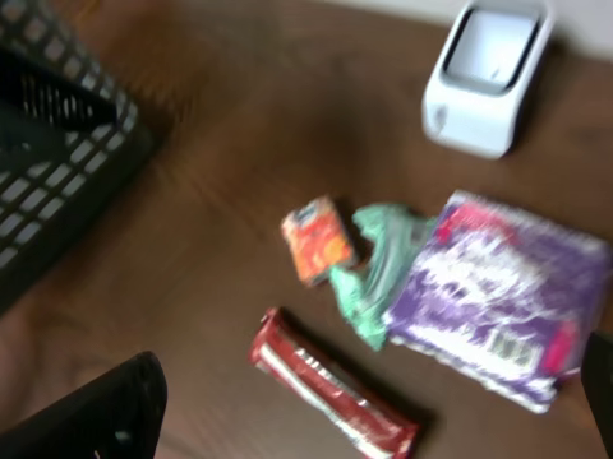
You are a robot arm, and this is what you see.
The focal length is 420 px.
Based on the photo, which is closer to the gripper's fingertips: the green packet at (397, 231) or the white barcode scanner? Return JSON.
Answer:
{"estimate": "green packet"}
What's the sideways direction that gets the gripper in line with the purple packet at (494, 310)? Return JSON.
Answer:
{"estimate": "right"}
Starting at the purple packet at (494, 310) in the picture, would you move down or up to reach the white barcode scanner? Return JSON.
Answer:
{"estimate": "up"}
